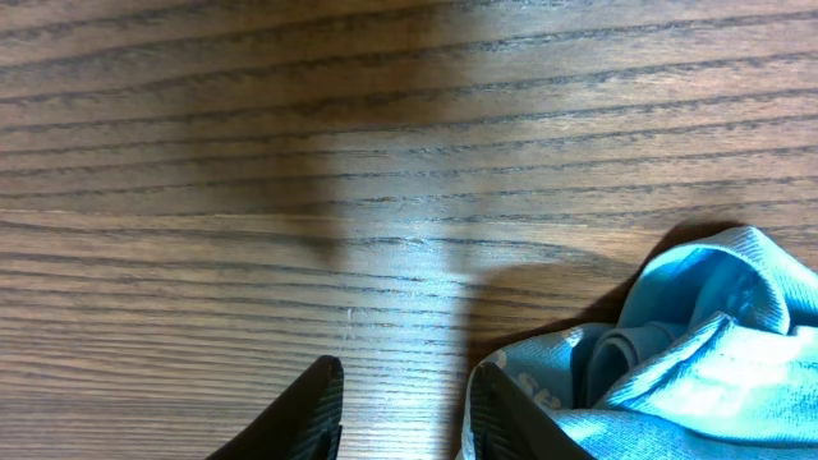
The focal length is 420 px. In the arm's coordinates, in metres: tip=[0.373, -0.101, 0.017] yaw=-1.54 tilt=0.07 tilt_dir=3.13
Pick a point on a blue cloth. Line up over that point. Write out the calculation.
Blue cloth: pixel (683, 383)
Spot straight below the gripper: (407, 306)
Offset right in the image ≈ 0.067 m
Offset up in the image ≈ -0.004 m
Image right, in the arm's axes = (cos(yaw), sin(yaw)) = (cos(-1.54), sin(-1.54)) = (0.031, -1.000)
Image up, in the arm's axes = (-sin(yaw), cos(yaw)) = (1.000, 0.031)
Move = offset right × image right + offset up × image up = 0.067 × (0.031, -1.000) + (-0.004) × (1.000, 0.031) = (-0.002, -0.067) m
New position = tip + move = (0.373, -0.101) + (-0.002, -0.067) = (0.371, -0.168) m
Distance to move = √((-0.002)² + (-0.067)²) = 0.067 m
Already lined up (within 0.02 m)? 0.067 ≥ 0.02, so no
